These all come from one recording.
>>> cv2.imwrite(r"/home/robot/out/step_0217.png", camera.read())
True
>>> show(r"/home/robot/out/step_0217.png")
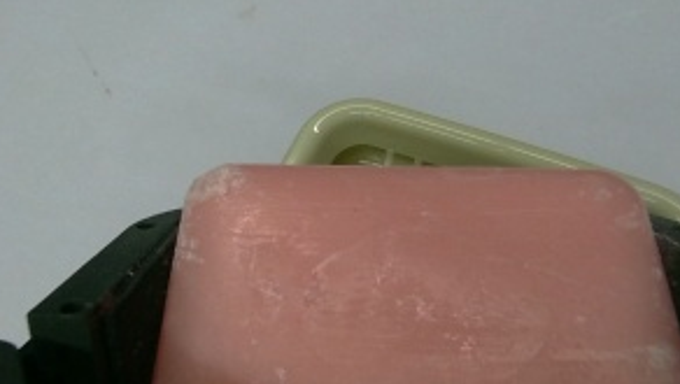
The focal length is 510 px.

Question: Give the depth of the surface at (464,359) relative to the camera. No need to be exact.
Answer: approx. 6 cm

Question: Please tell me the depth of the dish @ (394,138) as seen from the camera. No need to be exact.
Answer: approx. 16 cm

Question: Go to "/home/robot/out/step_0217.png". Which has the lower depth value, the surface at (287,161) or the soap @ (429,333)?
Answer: the soap @ (429,333)

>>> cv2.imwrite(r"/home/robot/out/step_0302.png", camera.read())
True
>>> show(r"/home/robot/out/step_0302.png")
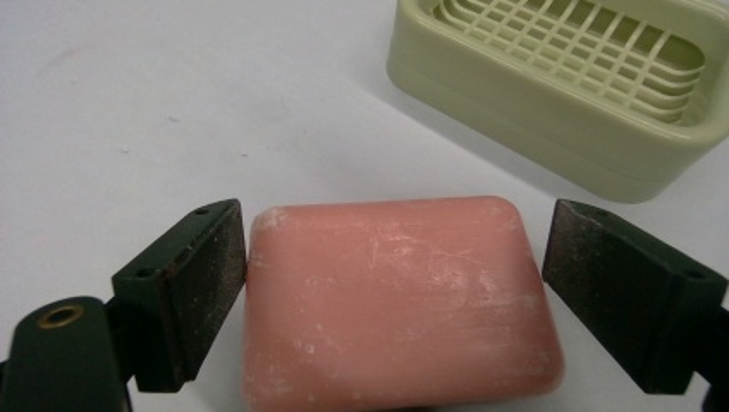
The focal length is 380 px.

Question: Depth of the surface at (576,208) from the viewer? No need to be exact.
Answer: approx. 9 cm

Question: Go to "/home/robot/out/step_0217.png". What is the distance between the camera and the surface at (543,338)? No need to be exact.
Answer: approx. 6 cm

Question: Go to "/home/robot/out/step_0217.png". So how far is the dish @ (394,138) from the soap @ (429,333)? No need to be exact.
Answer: approx. 10 cm

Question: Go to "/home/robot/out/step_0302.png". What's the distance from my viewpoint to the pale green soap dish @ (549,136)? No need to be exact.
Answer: approx. 13 cm

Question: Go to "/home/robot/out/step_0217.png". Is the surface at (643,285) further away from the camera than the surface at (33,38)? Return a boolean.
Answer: false

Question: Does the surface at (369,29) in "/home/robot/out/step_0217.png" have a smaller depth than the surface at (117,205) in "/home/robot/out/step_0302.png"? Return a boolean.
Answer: false

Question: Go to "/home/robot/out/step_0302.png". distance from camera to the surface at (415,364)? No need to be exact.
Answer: approx. 8 cm

